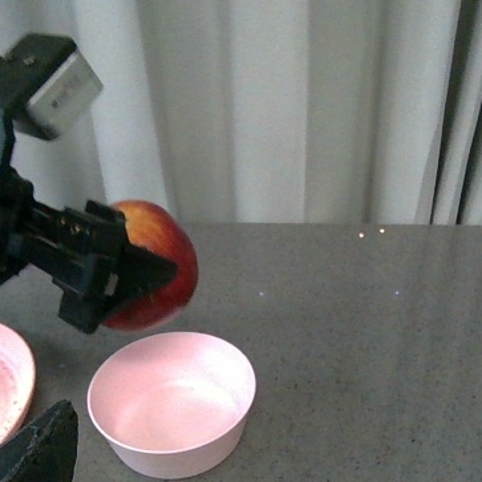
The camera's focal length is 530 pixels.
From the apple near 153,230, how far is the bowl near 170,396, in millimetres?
About 162 mm, straight-line.
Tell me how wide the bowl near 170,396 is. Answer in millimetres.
Best guess: 117 mm.
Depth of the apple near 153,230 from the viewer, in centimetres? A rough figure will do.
Maybe 33 cm.
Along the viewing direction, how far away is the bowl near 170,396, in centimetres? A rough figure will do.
About 43 cm from the camera.
